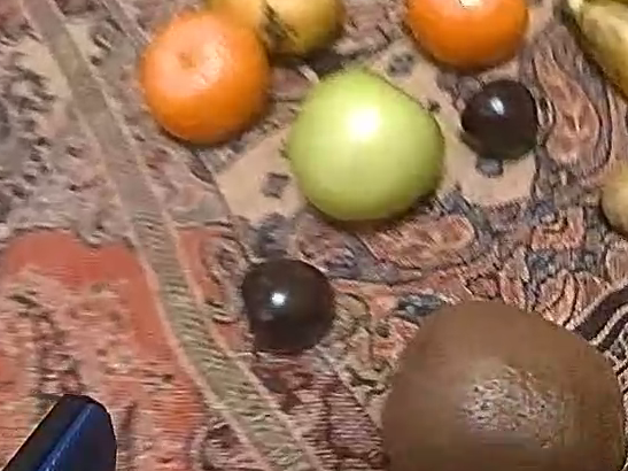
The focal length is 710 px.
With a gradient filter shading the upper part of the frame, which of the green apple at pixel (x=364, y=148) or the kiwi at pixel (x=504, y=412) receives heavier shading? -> The green apple
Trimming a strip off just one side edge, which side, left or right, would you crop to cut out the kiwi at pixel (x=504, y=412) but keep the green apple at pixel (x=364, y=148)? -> Right
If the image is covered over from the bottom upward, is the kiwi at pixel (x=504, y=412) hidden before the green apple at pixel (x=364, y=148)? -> Yes
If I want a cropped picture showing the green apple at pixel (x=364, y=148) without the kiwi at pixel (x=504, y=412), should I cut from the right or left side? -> Right
